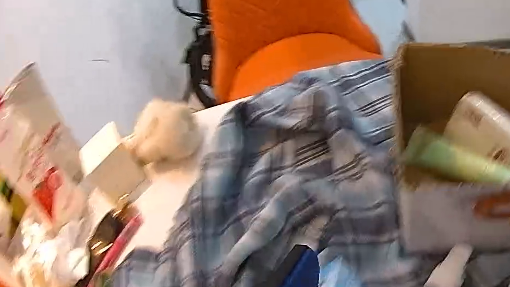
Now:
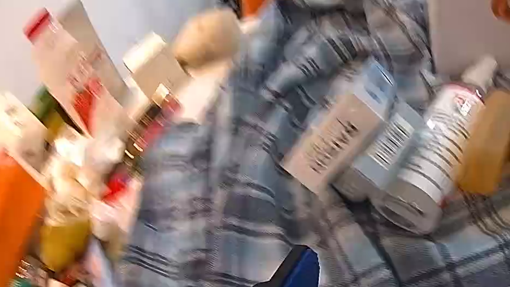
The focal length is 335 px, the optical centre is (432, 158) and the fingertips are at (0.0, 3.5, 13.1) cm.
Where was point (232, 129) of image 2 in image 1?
out of view
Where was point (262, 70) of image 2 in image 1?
[220, 207]
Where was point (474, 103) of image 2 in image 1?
out of view
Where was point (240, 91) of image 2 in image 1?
[198, 238]
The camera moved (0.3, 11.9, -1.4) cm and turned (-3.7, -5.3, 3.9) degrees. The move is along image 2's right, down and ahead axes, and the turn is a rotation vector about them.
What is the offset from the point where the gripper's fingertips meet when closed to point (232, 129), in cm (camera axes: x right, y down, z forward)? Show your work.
Match in image 1: out of view, so can't triangulate
Estimated depth ≈ 22.5 cm
Right of the camera ≈ -15.4 cm
Down from the camera ≈ -2.2 cm
From the fingertips = (right, down, depth) - fingertips = (-15.4, -2.2, 22.5) - (0.0, 3.5, 13.1) = (-15.4, -5.7, 9.4) cm
Between the fingers? no
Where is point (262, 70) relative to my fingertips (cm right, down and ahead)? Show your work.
Match in image 1: (220, 207)
Lens distortion: too large to triangulate
Estimated depth ≈ 27.4 cm
Right of the camera ≈ -15.7 cm
Down from the camera ≈ -8.1 cm
From the fingertips = (right, down, depth) - fingertips = (-15.7, -8.1, 27.4) - (0.0, 3.5, 13.1) = (-15.7, -11.6, 14.3) cm
Between the fingers? no
